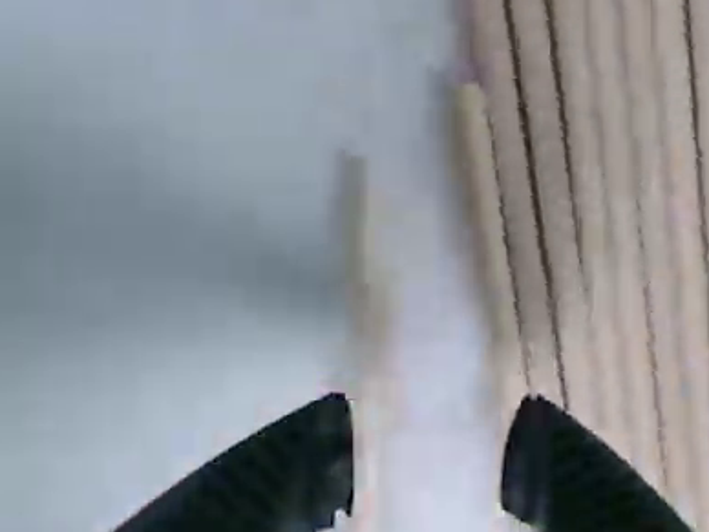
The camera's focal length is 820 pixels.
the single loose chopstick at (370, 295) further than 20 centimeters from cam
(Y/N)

N.

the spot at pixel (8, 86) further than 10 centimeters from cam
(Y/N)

Y.

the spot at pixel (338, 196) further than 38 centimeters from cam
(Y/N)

N.

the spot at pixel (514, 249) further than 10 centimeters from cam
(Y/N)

Y.

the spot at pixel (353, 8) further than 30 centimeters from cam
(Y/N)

N.

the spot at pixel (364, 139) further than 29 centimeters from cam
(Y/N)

N.

